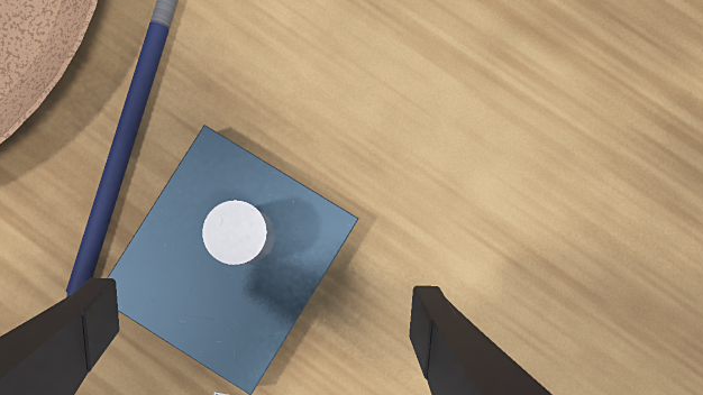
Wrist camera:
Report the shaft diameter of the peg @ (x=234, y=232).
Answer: 2.1cm
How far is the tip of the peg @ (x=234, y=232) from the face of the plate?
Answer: 3.0cm
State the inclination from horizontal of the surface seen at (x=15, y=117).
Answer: 43 degrees
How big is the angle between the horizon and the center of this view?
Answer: 83 degrees
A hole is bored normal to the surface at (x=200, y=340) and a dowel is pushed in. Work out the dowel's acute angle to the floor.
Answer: 90 degrees
